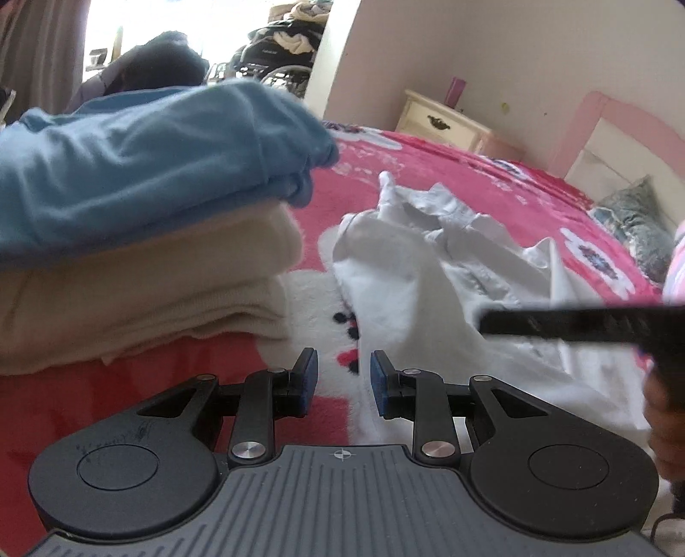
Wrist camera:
Query: Which sits closer to the camera, the spot at pixel column 516, row 370 or the spot at pixel column 233, row 21, in this frame?
Result: The spot at pixel column 516, row 370
Query: Taking 1 inch as the threshold, is the spot at pixel column 248, row 445 beyond it from the camera? True or false?
Result: True
Query: Guess how far the spot at pixel column 198, row 322 is from the lens. Give it in inches.
Result: Approx. 6.3 inches
Query: whether the spot at pixel column 463, row 60 is farther from the viewer than the spot at pixel column 485, row 248
True or false?
Result: True
Query: How much distance lies between the spot at pixel column 463, row 60 and the spot at pixel column 233, row 21, point to point, in inches?
Result: Approx. 62.8 inches
Query: depth from camera for the spot at pixel column 319, row 531
Give it in inches.
Result: Approx. 1.6 inches
